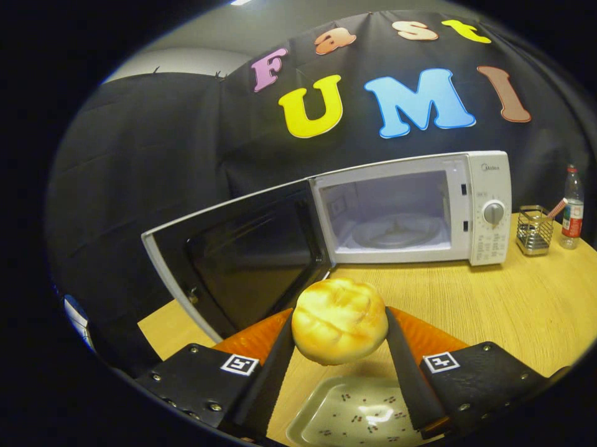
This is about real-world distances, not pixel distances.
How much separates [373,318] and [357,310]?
0.013 m

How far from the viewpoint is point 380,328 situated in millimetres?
104

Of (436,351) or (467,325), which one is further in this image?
(467,325)

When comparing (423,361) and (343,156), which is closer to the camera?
(423,361)

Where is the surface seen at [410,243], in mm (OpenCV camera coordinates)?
(234, 47, 379)

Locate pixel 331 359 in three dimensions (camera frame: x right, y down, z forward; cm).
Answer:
(1.5, 9.2, 9.4)

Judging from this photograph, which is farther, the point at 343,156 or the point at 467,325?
the point at 343,156

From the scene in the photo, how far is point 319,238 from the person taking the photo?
0.412 m

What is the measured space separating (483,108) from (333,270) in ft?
2.511

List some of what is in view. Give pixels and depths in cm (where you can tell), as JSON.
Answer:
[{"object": "bottle", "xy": [572, 207]}, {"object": "wire basket", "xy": [535, 231]}, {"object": "table", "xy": [497, 310], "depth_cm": 15.9}, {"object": "bun", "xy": [339, 320], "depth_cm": 10.7}, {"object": "tray", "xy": [336, 416]}, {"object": "microwave", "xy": [488, 186], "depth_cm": 21.0}]

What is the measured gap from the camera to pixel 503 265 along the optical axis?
23.0 centimetres

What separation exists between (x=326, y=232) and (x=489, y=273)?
349 millimetres

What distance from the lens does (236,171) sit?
1.026m

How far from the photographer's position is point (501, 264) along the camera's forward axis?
0.236 metres

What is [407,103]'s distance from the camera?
20.06 inches

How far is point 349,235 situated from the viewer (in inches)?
19.13

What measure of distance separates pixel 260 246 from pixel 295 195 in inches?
5.02

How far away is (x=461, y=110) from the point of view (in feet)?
1.310
